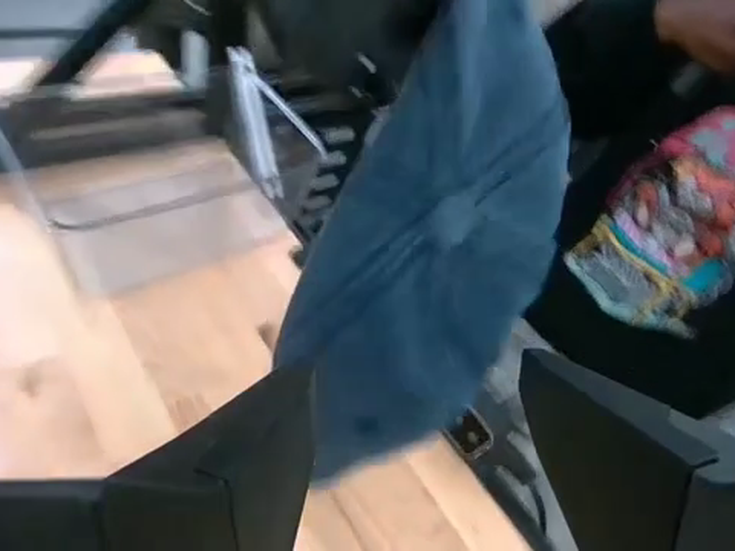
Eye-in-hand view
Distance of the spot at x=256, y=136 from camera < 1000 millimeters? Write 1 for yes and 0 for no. 1
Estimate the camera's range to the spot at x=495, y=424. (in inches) 15.3 inches
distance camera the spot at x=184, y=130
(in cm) 55.7 centimeters
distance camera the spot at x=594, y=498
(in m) 0.077 meters
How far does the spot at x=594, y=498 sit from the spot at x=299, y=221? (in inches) 18.7 inches
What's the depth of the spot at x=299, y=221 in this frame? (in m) 0.530 meters
